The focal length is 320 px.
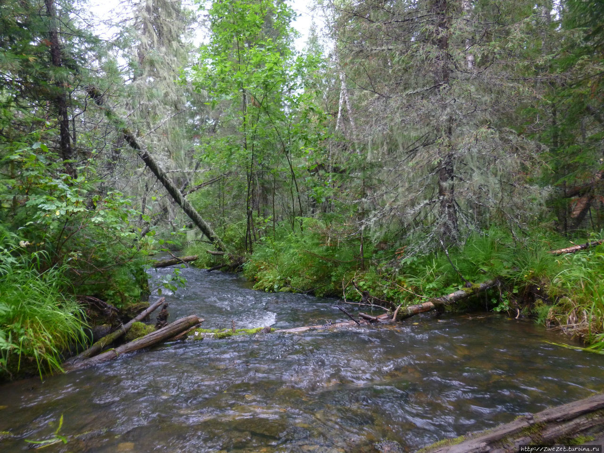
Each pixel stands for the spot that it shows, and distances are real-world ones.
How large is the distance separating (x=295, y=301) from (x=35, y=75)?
6.45m

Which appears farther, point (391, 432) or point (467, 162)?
point (467, 162)

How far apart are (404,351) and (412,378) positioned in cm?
71

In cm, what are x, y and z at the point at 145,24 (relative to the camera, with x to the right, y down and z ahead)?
(-683, -878, 1395)

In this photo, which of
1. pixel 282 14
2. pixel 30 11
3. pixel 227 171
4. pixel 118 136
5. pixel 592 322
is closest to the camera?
pixel 592 322

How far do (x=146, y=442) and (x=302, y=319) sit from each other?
12.5 ft

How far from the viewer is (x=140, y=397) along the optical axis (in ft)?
10.5

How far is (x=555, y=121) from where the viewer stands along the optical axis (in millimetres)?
8422

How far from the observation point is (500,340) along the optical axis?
14.5 ft

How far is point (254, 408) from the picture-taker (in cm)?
296

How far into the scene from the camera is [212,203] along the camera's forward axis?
14250 mm

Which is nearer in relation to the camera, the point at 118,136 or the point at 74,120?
the point at 74,120

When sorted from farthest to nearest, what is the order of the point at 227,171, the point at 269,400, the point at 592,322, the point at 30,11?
the point at 227,171, the point at 30,11, the point at 592,322, the point at 269,400

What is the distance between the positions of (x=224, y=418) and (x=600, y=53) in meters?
9.75

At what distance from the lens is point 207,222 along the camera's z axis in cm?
1405

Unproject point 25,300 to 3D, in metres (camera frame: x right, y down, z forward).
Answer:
(-3.11, 0.83, 3.60)

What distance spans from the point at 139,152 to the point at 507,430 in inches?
347

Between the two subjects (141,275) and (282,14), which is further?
(282,14)

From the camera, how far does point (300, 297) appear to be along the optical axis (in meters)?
8.02

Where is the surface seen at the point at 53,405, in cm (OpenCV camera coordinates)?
(-237, 170, 305)

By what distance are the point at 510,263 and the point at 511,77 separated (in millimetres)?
3306

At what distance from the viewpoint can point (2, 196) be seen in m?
3.97

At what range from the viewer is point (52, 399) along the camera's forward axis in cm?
315
